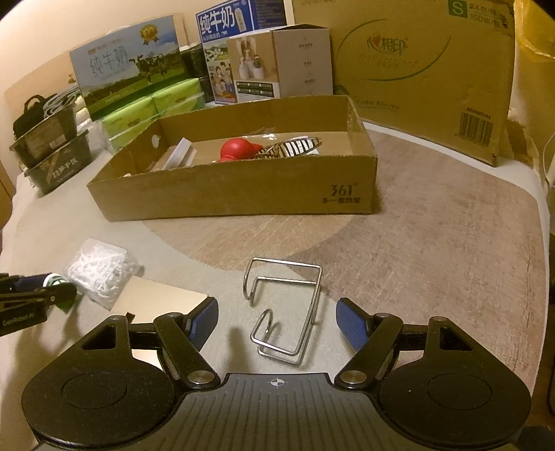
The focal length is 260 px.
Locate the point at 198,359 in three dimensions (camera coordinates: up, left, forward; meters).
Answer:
(-0.034, 0.022, 0.065)

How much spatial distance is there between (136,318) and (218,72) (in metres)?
0.594

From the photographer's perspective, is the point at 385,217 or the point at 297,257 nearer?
the point at 297,257

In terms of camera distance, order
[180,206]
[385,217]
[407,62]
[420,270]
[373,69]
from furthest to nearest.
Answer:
[373,69]
[407,62]
[180,206]
[385,217]
[420,270]

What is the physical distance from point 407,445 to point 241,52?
479mm

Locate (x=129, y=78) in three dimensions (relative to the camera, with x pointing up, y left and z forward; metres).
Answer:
(0.378, 0.347, 0.446)

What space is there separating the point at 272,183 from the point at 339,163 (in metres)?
0.062

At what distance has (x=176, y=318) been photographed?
9.2 centimetres

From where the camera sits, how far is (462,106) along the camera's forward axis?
0.884 ft

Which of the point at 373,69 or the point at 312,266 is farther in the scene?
the point at 373,69

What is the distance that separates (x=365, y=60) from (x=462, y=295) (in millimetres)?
382

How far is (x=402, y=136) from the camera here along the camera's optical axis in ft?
1.199

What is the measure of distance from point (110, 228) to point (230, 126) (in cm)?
25.0

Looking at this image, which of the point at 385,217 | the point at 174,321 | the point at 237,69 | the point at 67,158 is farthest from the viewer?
the point at 67,158

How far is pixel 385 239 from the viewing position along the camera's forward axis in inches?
8.67

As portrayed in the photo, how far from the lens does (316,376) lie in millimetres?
58

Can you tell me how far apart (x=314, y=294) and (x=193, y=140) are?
1.196 ft

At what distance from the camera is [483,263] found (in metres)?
0.181

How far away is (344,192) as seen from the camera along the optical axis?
0.230 metres

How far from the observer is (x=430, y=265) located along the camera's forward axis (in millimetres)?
193

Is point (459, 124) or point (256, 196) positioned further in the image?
point (459, 124)

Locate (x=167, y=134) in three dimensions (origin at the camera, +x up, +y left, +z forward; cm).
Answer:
(19.2, 20.0, 41.4)

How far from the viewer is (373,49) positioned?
1.024 feet
